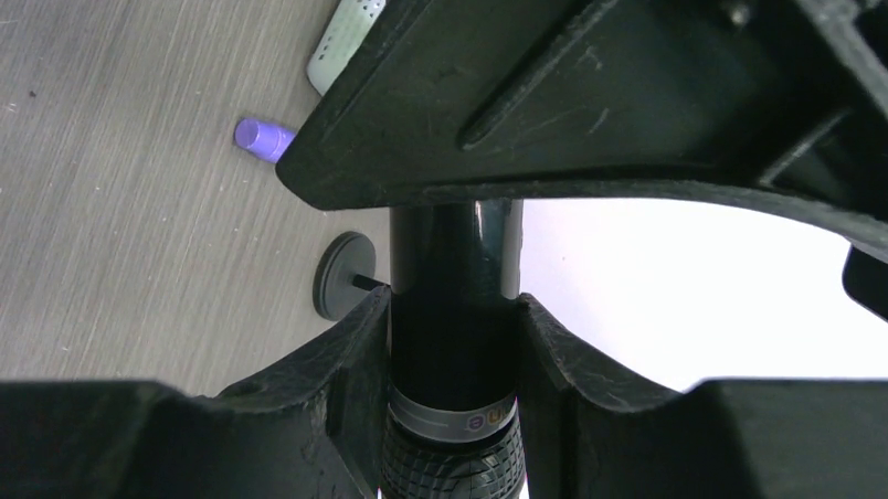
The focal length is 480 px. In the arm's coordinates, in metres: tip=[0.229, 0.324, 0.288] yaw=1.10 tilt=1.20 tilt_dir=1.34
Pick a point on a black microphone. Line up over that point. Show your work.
Black microphone: at (447, 256)
Where the gripper would land: left of the image
Gap right in the image ≈ -0.021 m (measured parallel to the ground, though from here the point appears right of the landing spot)
Gap up in the image ≈ 0.034 m
Image right, in the arm's axes = (cos(yaw), sin(yaw)) = (cos(1.10), sin(1.10)) = (0.454, 0.891)
Image up, in the arm's axes = (-sin(yaw), cos(yaw)) = (-0.891, 0.454)
Move = gap right * image right + gap up * image up = -0.021 * (0.454, 0.891) + 0.034 * (-0.891, 0.454) = (-0.040, -0.003) m
New position = tip + move = (0.229, 0.324) + (-0.040, -0.003) = (0.189, 0.321) m
Distance to move = sqrt((-0.040)^2 + (-0.003)^2) = 0.040 m
Lined up before the move (within 0.02 m)? 0.040 >= 0.02, so no
